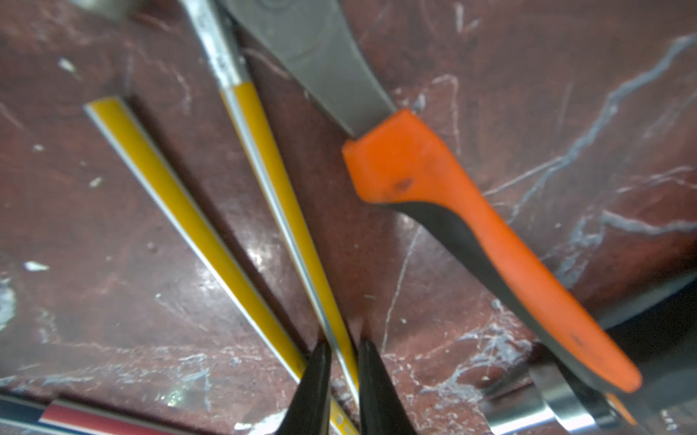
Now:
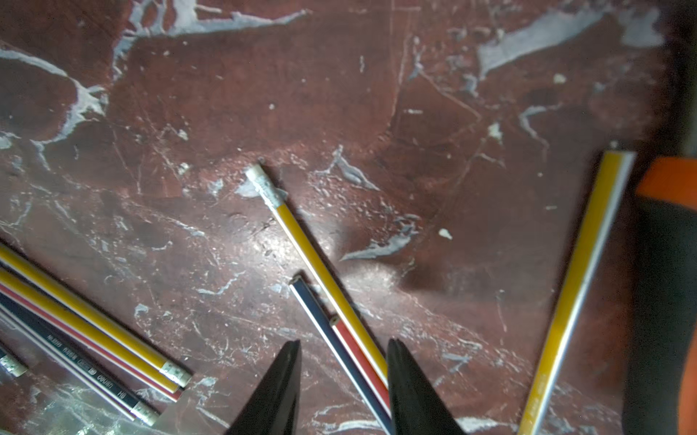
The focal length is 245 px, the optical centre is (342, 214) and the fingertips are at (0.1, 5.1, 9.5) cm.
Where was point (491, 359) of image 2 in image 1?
[226, 361]
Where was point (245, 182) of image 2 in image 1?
out of view
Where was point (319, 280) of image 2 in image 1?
out of view
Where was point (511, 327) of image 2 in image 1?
[207, 324]
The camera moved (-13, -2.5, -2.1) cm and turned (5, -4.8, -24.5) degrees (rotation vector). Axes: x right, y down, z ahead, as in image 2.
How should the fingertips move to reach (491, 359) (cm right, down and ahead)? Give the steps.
In image 1: (226, 361)
Lens distortion: small
Corrected for the turn = (226, 361) rotated by (-5, 4.8, 24.5) degrees = (191, 325)
Disparity in x = 191 - 491 = -300 px
Pixels from centre = 191 - 342 = -151 px
Depth = (focal length · move right - pixels from centre · move ahead) / disparity = (245 · (-13) - (-151) · (-2.1)) / (-300) = (-3185 - 317.1) / (-300) = -3502.1 / (-300) = 11.7 cm
Right of the camera ≈ 7.1 cm
Down from the camera ≈ 6.5 cm
From the fingertips = (right, down, depth) - fingertips = (7.1, 6.5, 11.7) - (0.1, 5.1, 9.5) = (7.0, 1.4, 2.2) cm
Between the fingers? no
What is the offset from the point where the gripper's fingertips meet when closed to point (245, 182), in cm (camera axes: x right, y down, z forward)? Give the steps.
In image 1: out of view, so can't triangulate
Depth ≈ 11.4 cm
Right of the camera = (x - centre x) · depth / focal length = (245 - 342) · 11.4 / 245 = -4.5 cm
Down from the camera = (y - centre y) · depth / focal length = (182 - 214) · 11.4 / 245 = -1.5 cm
From the fingertips = (right, down, depth) - fingertips = (-4.5, -1.5, 11.4) - (0.1, 5.1, 9.5) = (-4.6, -6.6, 1.9) cm
Between the fingers? no
